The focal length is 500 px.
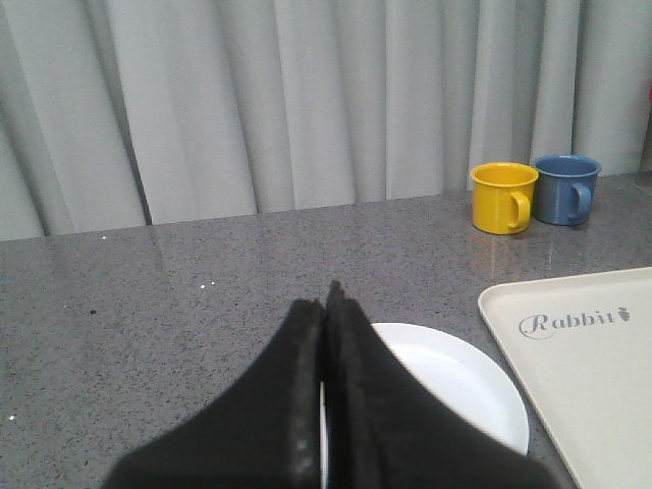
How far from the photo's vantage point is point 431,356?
427 millimetres

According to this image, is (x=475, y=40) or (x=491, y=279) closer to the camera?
(x=491, y=279)

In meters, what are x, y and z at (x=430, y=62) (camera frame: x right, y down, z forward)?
(0.139, -0.214, 0.673)

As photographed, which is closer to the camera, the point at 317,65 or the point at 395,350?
the point at 395,350

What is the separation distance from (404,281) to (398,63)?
11.80 inches

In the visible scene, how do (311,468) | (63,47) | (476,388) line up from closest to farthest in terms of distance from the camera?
1. (311,468)
2. (476,388)
3. (63,47)

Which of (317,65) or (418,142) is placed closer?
(317,65)

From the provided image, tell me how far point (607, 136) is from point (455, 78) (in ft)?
0.795

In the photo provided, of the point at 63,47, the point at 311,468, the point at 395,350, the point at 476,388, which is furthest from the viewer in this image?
the point at 63,47

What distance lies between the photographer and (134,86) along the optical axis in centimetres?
64.5

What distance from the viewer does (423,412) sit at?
0.073 m

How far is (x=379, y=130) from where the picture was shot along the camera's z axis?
0.718 metres

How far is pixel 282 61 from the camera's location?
65.3cm

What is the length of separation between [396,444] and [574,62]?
2.460 ft

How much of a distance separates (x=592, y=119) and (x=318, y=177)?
1.321 ft

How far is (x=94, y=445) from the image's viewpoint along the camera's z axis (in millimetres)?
383

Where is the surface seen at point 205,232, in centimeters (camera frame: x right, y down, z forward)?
(-17.1, 1.5, 70.4)

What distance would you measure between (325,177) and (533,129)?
0.310 m

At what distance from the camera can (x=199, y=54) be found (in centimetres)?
63.7

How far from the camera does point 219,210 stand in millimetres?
735

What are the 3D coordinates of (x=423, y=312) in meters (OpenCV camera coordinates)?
(0.095, 0.089, 0.494)

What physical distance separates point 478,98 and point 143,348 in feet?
1.740

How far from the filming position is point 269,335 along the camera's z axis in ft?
1.583
